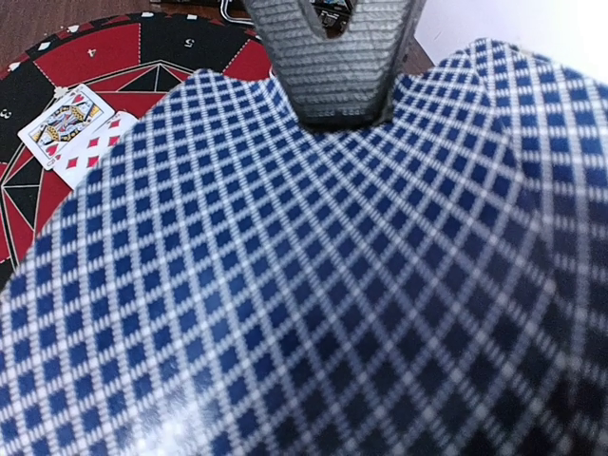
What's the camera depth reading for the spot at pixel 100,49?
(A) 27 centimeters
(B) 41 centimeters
(A)

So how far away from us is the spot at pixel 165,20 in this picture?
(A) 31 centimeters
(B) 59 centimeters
(A)

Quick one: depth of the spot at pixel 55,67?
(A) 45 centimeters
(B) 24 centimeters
(B)

